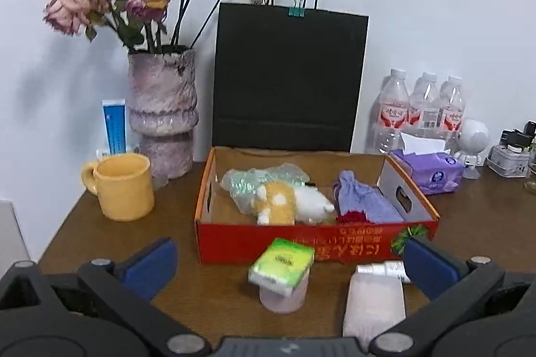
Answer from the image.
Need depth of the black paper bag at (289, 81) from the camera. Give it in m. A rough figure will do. 0.60 m.
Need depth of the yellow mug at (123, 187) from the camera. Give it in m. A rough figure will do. 0.49 m.
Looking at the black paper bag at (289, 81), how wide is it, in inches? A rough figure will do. Somewhere near 10 in.
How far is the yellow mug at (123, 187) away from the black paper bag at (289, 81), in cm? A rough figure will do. Somewhere around 32 cm.
